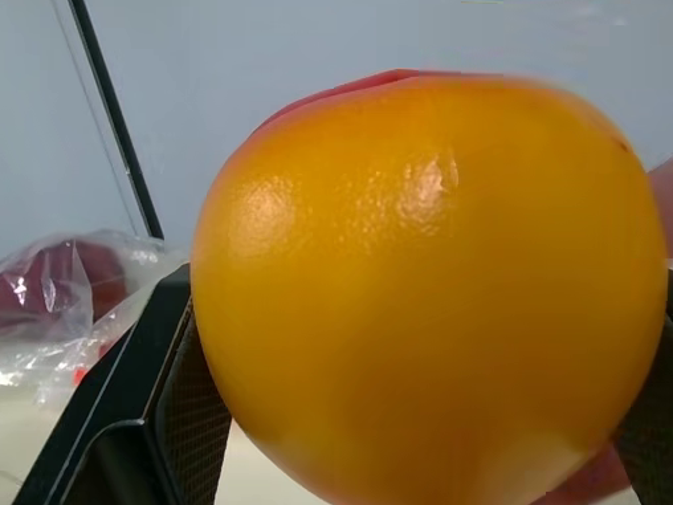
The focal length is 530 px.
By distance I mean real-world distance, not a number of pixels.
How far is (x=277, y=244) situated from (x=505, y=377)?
0.096ft

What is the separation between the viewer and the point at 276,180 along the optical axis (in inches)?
2.41

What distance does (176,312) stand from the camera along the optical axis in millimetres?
72

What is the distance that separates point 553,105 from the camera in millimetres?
64

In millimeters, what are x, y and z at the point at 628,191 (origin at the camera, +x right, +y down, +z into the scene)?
(34, -7, 61)

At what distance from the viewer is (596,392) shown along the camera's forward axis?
6.2 cm

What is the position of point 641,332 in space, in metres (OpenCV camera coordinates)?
(0.036, 0.009, 0.062)

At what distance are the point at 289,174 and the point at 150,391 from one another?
30 millimetres

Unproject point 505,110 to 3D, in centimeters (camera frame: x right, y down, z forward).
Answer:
(2.0, -1.7, 6.1)

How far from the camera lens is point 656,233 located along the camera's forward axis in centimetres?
6.3

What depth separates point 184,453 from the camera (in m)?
0.07

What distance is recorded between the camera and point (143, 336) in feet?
0.22

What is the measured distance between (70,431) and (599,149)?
0.07 meters

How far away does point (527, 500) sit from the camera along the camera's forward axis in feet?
0.23

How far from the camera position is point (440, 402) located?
2.31 inches

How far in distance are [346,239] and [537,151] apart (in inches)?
0.93

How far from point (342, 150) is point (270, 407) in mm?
32
